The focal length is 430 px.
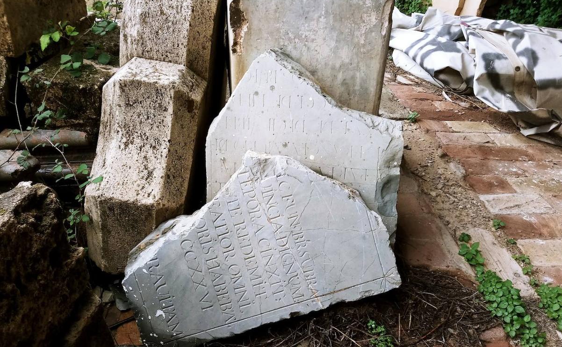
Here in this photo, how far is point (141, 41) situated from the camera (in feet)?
7.04

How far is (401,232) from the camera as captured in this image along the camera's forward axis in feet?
8.44

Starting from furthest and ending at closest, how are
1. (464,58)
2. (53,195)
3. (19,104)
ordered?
(464,58) → (19,104) → (53,195)

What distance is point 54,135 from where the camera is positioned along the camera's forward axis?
93.9 inches

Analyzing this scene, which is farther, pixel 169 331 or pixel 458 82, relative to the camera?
pixel 458 82

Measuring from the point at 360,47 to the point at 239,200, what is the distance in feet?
3.24

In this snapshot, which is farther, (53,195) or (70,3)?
(70,3)

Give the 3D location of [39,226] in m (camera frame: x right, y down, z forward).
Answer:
(-0.81, 0.18, 1.45)

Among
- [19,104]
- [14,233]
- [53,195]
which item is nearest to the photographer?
[14,233]

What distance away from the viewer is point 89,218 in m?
2.06

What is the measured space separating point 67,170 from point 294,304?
5.12ft

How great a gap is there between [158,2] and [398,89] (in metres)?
3.13

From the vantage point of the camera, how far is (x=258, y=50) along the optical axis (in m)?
2.18

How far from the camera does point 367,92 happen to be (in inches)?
89.6

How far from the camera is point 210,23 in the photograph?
2.24 m

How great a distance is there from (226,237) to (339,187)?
1.80ft

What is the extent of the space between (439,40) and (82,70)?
12.4ft

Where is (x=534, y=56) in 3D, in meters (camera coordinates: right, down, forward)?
(2.28, -1.05, 3.85)

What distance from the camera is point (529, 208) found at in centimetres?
284

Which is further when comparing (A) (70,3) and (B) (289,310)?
(A) (70,3)

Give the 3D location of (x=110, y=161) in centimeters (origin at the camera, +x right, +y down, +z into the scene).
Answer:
(-82, -6, 206)

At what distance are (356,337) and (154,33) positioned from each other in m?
1.75

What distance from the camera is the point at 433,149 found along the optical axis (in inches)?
138
